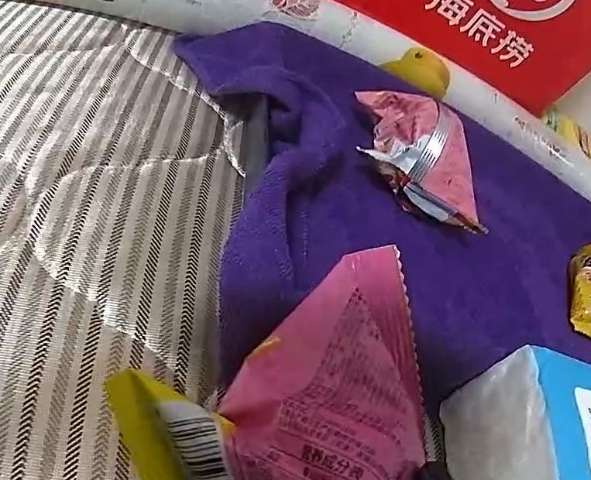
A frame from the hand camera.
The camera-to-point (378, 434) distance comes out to 10.2 cm.
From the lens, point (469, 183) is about 24.9 cm away.
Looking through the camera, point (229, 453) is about 8.3 cm away.
